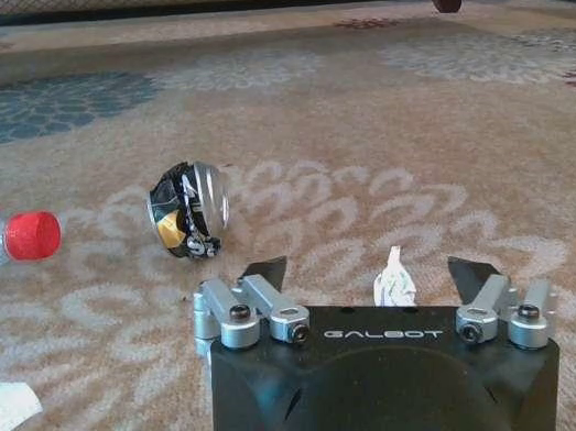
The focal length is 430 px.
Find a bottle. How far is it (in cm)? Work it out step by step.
Position in the image: (30, 235)
Edges: (26, 212), (32, 261)
Size in the image = sqrt((32 - 26)^2 + (261 - 212)^2) = 49 px
Real size: about 3.3 cm
Distance = focal length * real size / size in the image = 430 * 3.3 / 49 = 29.0 cm
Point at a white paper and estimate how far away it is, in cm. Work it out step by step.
Position in the image: (394, 288)
Edges: (377, 276), (410, 276)
Size in the image = 410 - 377 = 33 px
Real size: about 2.1 cm
Distance = focal length * real size / size in the image = 430 * 2.1 / 33 = 27.4 cm
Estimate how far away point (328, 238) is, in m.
0.326
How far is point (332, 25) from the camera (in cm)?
126.3
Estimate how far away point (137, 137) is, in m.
0.526
